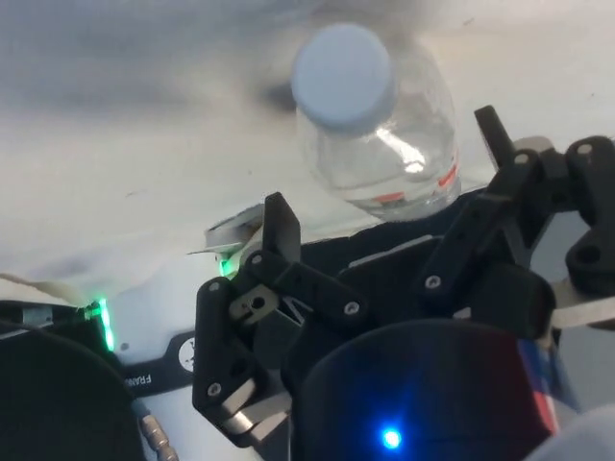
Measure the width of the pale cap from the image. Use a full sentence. The span of the pale cap from edge to edge is 1.2 inches.
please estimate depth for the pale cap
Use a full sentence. Along the camera's viewing axis, the pale cap is 7.0 inches out.
